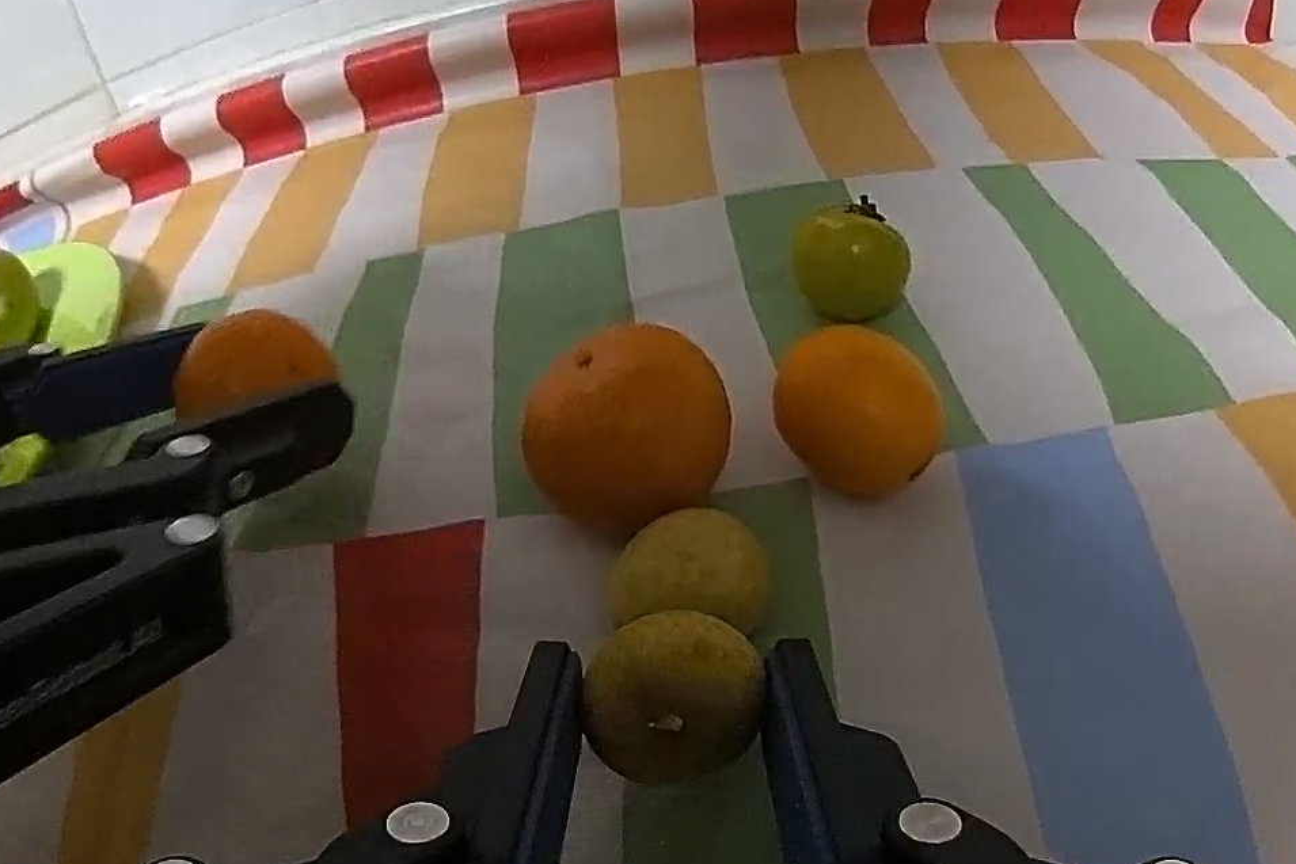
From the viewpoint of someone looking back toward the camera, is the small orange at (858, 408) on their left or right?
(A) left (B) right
(A)
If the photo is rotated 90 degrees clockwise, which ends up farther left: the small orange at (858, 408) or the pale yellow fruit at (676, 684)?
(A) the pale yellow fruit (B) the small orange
(A)
